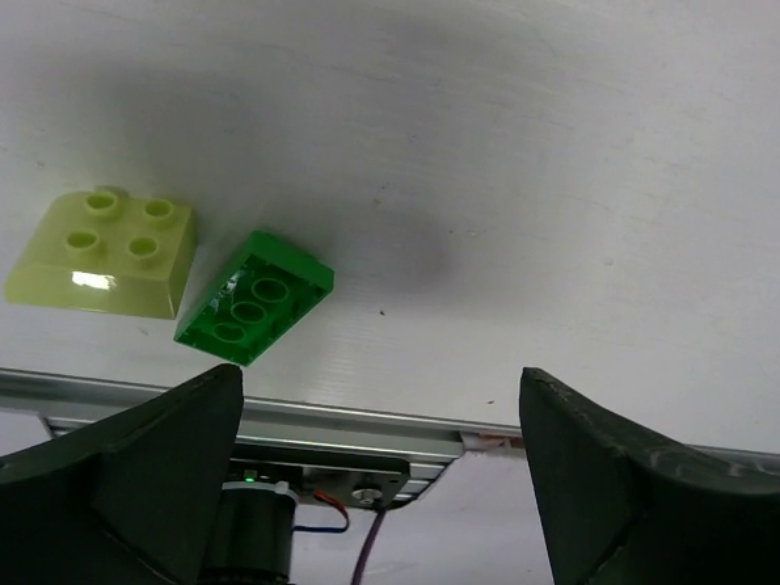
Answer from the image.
Prompt: Please estimate how far the green lego @ (270, 282) lies ahead of the gripper tips along its pointing axis. No need to be exact.
Response: 4 cm

Prompt: L/R offset to the green lego @ (270, 282) from the tips? No need to be exact.
Response: left by 4 cm

Prompt: Looking at this frame, how far are the fingertips from the pale yellow-green lego @ (108, 252)? No need to be exact.
Response: 8 cm

